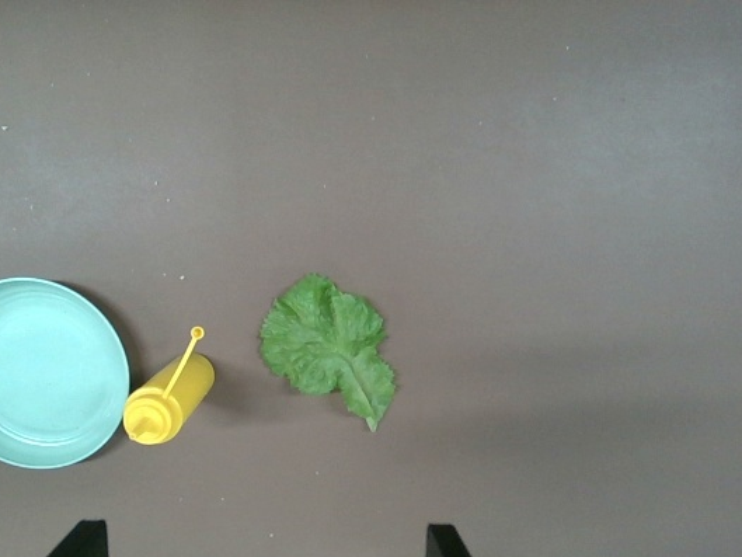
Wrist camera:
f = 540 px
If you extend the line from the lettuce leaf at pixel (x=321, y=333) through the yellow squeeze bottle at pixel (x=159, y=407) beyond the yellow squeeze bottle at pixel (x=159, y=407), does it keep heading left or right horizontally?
left
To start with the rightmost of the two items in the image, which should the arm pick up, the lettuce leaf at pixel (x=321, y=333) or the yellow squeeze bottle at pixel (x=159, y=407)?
the lettuce leaf
